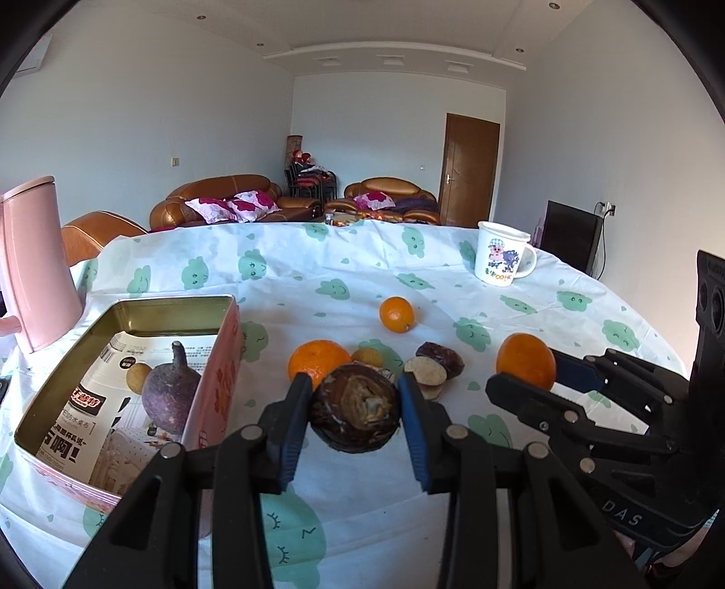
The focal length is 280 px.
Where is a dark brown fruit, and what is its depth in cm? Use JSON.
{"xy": [355, 411], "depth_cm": 9.7}
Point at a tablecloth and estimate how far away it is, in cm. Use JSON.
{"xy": [317, 272], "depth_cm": 41.8}
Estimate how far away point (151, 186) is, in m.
1.924
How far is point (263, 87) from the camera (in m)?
2.943
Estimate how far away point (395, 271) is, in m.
0.450
